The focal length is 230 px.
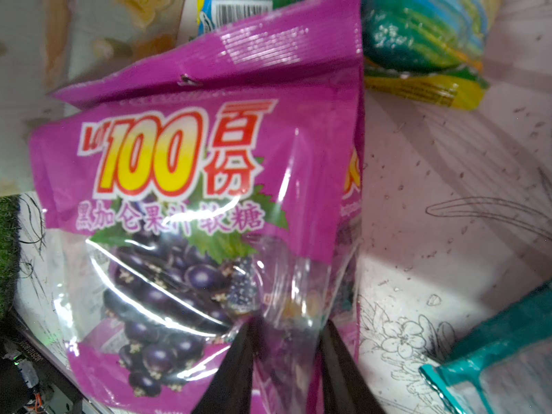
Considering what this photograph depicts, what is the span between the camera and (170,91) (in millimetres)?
91

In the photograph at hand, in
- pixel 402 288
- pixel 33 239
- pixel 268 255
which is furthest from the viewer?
pixel 33 239

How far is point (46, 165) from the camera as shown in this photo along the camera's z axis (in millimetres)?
98

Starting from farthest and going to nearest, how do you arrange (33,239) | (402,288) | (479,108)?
1. (33,239)
2. (402,288)
3. (479,108)

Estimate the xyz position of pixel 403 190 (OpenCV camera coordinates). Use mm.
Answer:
(61, -8, 108)

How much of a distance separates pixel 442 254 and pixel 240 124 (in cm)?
10.6

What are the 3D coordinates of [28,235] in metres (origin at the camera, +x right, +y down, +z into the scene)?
(-0.275, 0.029, 0.273)

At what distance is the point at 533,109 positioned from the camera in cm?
8.4

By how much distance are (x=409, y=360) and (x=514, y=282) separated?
6.2 centimetres

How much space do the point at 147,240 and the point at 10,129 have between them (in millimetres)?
76

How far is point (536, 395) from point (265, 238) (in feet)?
0.34

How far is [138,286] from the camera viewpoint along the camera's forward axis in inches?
3.59

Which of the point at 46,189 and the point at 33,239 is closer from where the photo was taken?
the point at 46,189

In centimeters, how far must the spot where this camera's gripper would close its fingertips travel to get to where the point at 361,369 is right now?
7.5

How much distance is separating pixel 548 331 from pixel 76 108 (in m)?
0.21

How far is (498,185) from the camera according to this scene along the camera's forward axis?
0.09 metres

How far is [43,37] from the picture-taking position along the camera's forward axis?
0.09 metres

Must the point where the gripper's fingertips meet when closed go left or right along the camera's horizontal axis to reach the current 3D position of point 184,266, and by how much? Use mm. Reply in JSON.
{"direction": "left", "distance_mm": 34}

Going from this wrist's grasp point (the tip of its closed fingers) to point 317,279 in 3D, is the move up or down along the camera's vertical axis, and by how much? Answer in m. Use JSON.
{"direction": "up", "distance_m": 0.029}

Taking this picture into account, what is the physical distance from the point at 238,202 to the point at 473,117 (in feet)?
0.33

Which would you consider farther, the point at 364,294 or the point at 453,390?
the point at 364,294

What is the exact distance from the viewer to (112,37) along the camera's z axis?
111mm

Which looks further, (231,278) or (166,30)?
(166,30)

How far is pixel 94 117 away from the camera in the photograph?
0.301 feet

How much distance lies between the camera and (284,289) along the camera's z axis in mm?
70

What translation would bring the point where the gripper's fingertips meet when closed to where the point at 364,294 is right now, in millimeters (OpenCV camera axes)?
(46, -4, 31)

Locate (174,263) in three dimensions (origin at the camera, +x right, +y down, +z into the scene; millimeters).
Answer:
(-35, 18, 83)
